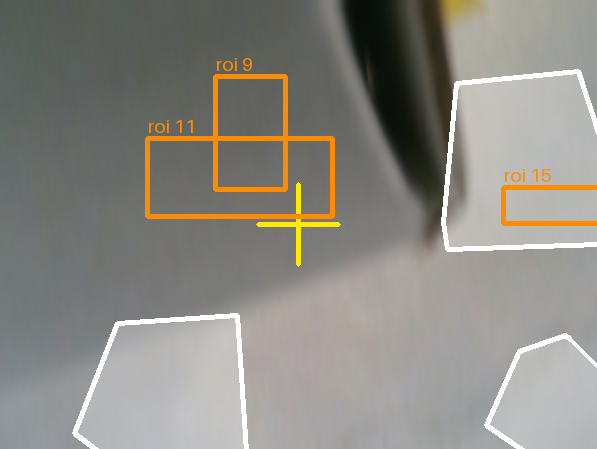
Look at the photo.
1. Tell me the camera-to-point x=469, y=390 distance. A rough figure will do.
It's roughly 20 centimeters from the lens.
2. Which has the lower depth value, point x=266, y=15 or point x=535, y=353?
I'd say point x=266, y=15.
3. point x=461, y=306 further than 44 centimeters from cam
no
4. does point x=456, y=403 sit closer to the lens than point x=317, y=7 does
no
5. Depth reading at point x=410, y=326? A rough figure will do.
Approximately 19 centimeters.
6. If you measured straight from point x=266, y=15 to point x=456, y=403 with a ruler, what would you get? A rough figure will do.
It comes to 18 centimeters.
